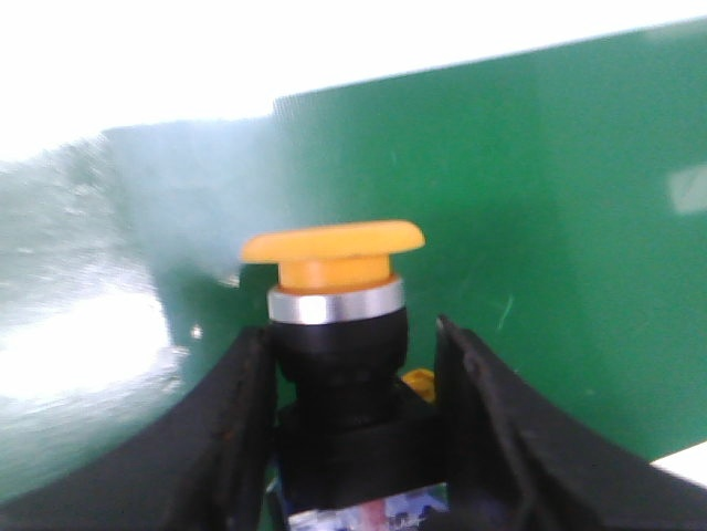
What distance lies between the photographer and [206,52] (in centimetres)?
17.3

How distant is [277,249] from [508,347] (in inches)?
4.18

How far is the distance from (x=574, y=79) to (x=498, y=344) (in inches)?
3.93

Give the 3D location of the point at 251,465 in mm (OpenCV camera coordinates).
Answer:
(-18, 39, 95)

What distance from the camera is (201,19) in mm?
176

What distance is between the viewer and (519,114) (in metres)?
0.192

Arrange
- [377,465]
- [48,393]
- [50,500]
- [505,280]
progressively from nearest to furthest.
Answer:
[50,500]
[377,465]
[48,393]
[505,280]

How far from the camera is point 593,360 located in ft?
0.638

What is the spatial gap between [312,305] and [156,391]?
0.257 ft

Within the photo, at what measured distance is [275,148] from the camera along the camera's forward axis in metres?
0.173

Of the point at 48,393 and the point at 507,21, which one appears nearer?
the point at 48,393

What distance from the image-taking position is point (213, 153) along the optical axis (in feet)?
0.554

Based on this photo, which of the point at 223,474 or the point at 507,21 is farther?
the point at 507,21

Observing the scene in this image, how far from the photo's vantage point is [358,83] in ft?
0.592

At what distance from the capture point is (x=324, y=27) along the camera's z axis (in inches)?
7.22

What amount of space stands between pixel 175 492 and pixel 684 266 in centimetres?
20.5

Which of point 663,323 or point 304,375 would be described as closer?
point 304,375

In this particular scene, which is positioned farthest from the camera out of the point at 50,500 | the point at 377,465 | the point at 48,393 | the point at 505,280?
the point at 505,280

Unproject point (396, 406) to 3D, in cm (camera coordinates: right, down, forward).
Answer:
(0.9, 3.6, 11.8)

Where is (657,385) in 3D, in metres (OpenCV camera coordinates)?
(0.112, 0.053, 0.201)

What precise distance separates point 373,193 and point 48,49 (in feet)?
0.353

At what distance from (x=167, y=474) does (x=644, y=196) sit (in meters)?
0.193

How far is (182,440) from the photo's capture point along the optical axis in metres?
0.075
